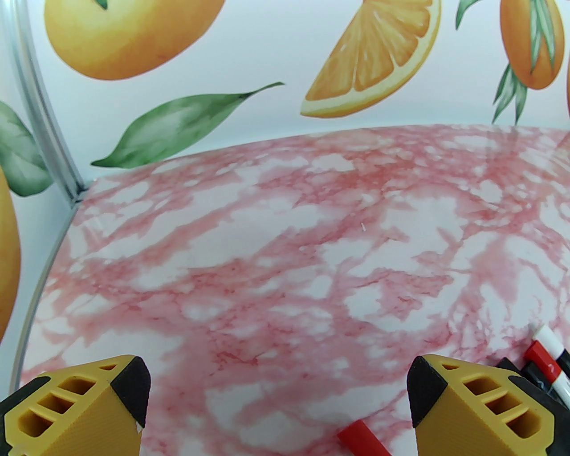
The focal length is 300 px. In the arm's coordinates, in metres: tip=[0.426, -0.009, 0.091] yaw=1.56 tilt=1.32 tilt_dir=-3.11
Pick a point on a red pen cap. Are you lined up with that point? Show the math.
Red pen cap: pixel (360, 438)
Spot straight below the gripper: (283, 417)
Error right in the picture ≈ 0.041 m
Error up in the picture ≈ -0.021 m
Picture right, in the arm's axes = (cos(yaw), sin(yaw)) = (cos(1.56), sin(1.56)) = (0.011, 1.000)
Picture up, in the arm's axes = (-sin(yaw), cos(yaw)) = (-1.000, 0.011)
Move = error right * picture right + error up * picture up = 0.041 * (0.011, 1.000) + (-0.021) * (-1.000, 0.011) = (0.021, 0.041) m
Goal = tip + move = (0.426, -0.009) + (0.021, 0.041) = (0.447, 0.032) m
Length of the move = sqrt(0.021^2 + 0.041^2) = 0.046 m
Lined up (within 0.02 m)? 0.046 >= 0.02, so no
